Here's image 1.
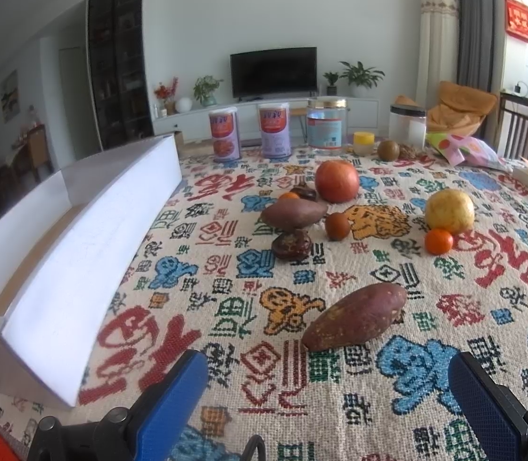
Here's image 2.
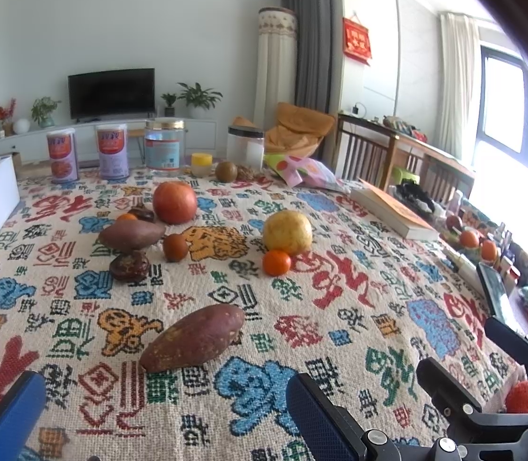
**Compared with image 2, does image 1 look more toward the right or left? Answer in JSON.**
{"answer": "left"}

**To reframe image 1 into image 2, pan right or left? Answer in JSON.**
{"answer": "right"}

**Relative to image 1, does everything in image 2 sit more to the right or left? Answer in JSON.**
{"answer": "left"}

